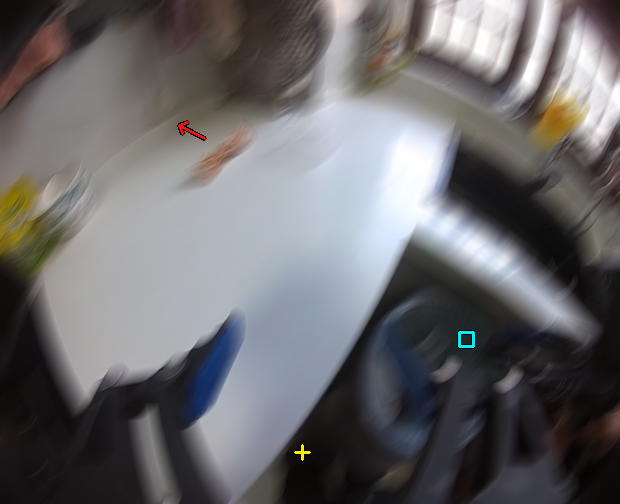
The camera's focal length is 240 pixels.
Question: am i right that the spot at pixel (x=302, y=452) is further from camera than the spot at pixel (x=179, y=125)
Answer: yes

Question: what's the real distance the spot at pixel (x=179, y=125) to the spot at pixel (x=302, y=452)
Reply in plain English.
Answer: I get 1.106 m.

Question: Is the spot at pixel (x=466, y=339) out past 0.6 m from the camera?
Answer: no

